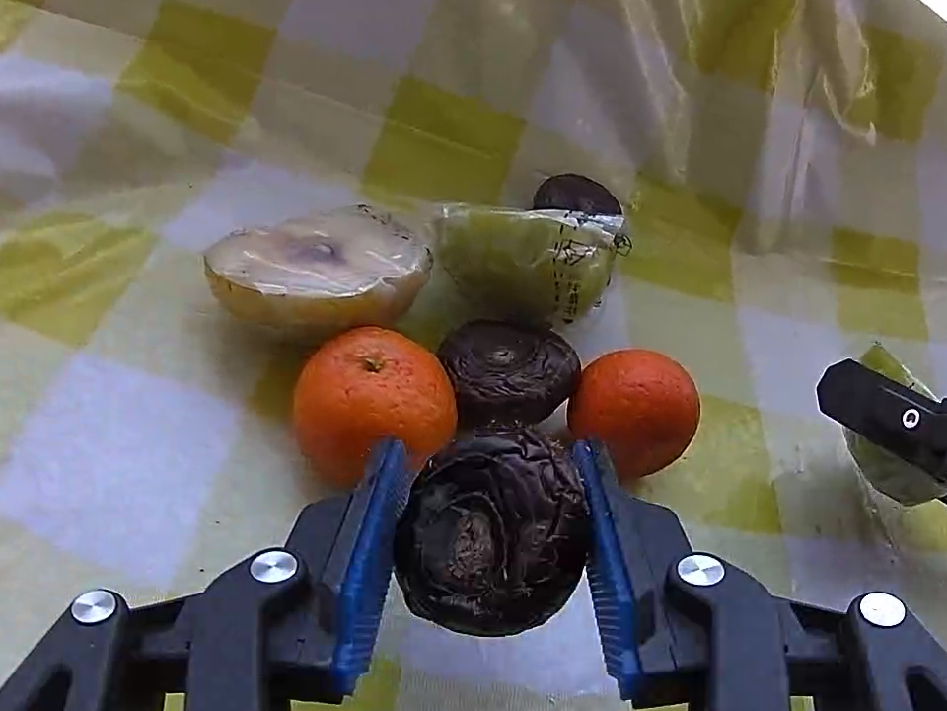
Q1. Trading the positions of the dark wrinkled fruit at (489, 543) and the wrapped pale half fruit at (318, 266), which of them, the wrapped pale half fruit at (318, 266) or the dark wrinkled fruit at (489, 543), moves to the left?
A1. The dark wrinkled fruit

Q2. To move the wrapped pale half fruit at (318, 266) farther from the middle of the picture, which way would it have to go, left or right?
A2. Left

